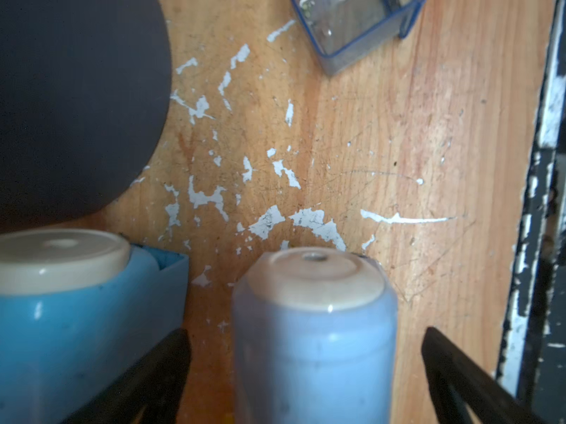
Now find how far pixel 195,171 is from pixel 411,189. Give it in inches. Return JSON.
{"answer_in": 5.3}
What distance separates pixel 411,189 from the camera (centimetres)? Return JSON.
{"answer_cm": 13.3}
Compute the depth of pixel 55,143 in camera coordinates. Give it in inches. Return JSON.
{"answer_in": 4.2}
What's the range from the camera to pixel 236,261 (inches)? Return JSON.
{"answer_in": 6.2}
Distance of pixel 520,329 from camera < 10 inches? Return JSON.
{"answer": true}
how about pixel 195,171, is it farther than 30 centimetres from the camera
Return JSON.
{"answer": false}
